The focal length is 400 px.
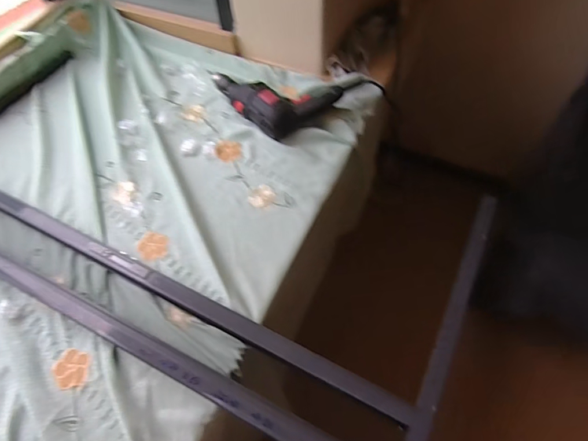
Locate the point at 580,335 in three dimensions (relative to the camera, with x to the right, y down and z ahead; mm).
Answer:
(1103, 443, 1524)

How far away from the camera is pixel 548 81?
1.654 m

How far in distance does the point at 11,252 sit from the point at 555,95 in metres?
1.944

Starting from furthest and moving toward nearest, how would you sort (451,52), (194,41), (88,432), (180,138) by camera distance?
(451,52), (194,41), (180,138), (88,432)

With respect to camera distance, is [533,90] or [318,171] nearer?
[318,171]

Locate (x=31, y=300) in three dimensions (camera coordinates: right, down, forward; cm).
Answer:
(-47.9, 14.5, 72.1)

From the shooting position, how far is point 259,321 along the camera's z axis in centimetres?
67.3

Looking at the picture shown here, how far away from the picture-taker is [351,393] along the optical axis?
1.945 ft

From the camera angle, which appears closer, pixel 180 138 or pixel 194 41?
pixel 180 138

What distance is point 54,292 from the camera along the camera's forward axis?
711mm

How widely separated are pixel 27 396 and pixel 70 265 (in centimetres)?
22.9

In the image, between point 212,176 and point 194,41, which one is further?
point 194,41

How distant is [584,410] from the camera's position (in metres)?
1.525

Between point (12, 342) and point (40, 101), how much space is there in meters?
0.626

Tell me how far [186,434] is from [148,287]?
253mm

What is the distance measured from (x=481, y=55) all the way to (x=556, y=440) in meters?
1.671

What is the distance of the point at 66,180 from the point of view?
0.856m

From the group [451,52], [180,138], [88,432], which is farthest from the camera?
[451,52]

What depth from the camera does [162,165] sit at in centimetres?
86.2

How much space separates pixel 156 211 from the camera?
809mm

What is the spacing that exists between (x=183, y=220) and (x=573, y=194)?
1400 millimetres

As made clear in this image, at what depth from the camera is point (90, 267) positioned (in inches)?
29.13

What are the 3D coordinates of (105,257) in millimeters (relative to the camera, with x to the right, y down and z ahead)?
(-353, 70, 739)
